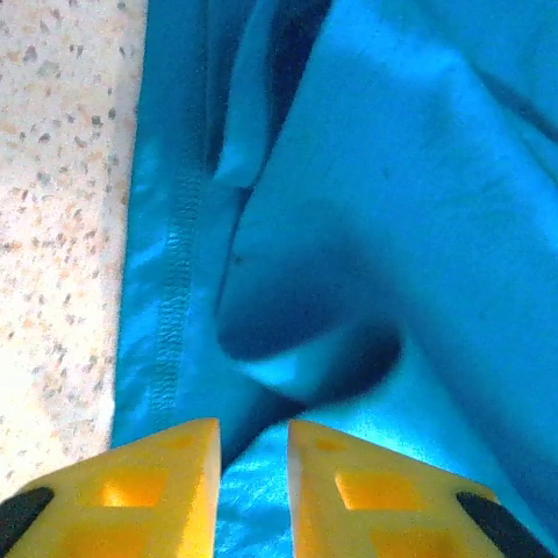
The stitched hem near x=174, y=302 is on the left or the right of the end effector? Left.
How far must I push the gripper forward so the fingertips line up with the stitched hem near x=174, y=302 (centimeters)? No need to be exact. 6 centimeters.
